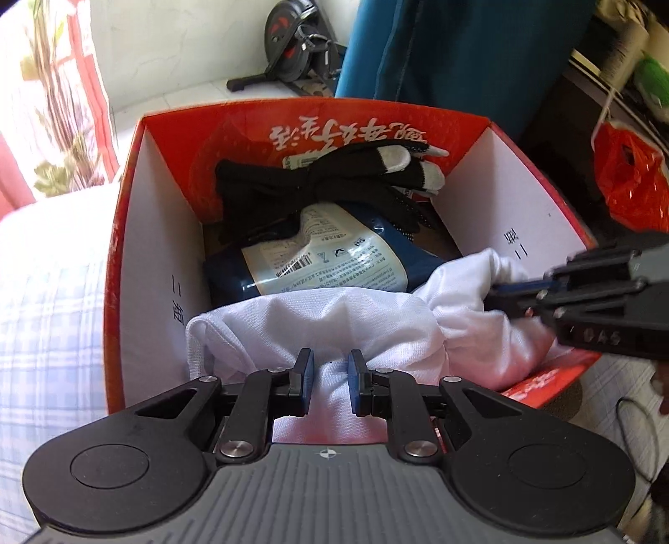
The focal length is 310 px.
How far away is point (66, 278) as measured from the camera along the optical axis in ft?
0.727

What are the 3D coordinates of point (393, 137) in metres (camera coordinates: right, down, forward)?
(0.053, -0.121, 0.239)

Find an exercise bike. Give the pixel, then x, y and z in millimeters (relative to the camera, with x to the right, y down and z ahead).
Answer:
[293,45], at (-167, -1089, 1130)

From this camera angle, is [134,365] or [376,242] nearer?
[134,365]

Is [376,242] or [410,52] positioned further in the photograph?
[410,52]

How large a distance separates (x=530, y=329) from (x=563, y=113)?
56.1 centimetres

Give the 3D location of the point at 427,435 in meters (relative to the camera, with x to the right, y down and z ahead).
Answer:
(0.023, 0.035, 0.064)

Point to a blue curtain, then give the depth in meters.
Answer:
[460, 50], 0.273 meters

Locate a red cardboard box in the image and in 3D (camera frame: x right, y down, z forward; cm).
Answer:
(126, 234), at (-9.2, -2.2, 11.9)

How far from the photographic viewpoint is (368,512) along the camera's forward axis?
43mm

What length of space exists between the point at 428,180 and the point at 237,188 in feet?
0.510

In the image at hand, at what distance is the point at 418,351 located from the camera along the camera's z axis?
0.492ft

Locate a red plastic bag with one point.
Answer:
(631, 180)

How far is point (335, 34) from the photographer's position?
1040 mm

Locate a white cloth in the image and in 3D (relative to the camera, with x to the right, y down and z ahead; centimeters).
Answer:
(335,318), at (0.3, 1.8, 16.0)

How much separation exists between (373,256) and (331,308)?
5.7cm

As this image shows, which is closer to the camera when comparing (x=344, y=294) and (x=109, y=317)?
(x=109, y=317)

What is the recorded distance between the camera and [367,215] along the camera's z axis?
22.5cm

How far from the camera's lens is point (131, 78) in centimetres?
115.1

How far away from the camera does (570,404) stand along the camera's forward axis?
201mm

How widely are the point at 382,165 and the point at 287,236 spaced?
0.296 feet

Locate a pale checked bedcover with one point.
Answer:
(50, 318)

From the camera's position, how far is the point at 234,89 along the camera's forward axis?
1.374 metres
